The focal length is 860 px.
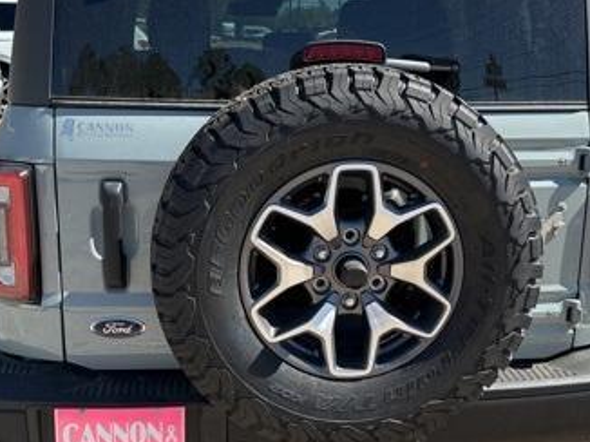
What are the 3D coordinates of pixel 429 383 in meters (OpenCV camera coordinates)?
(0.35, 0.42, 2.21)

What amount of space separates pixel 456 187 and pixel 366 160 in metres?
0.24

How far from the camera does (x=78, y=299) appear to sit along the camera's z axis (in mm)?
2433

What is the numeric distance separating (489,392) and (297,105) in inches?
39.3

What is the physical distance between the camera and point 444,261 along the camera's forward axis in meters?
2.26

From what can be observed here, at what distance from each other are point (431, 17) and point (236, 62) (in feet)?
1.96

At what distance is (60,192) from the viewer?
93.8 inches

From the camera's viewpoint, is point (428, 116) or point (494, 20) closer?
point (428, 116)

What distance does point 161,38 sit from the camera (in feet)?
8.12

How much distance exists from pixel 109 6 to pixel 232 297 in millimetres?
932

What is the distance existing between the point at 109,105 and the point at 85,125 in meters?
0.09

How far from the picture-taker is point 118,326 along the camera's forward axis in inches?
96.1

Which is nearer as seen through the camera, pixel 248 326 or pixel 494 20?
pixel 248 326

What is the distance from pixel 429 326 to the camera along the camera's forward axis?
2.25m

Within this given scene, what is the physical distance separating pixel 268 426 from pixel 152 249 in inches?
21.2

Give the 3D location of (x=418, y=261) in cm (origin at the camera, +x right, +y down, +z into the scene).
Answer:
(32, 10, 220)

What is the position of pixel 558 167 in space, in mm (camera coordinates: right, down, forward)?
(777, -157, 2534)

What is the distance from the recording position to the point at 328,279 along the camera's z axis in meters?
2.22

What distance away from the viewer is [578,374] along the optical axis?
2529mm

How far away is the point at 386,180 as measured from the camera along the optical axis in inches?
86.5

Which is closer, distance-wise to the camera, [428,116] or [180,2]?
[428,116]
